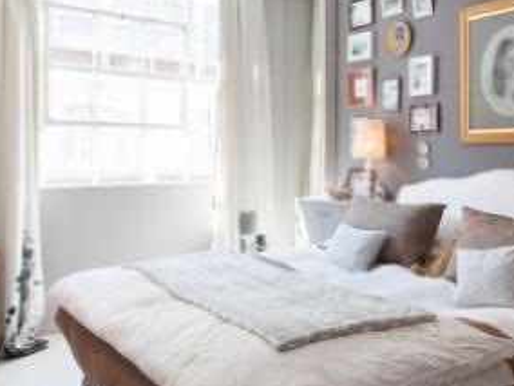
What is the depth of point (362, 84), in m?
4.312
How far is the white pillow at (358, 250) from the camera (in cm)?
299.2
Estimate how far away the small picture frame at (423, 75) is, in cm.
384.0
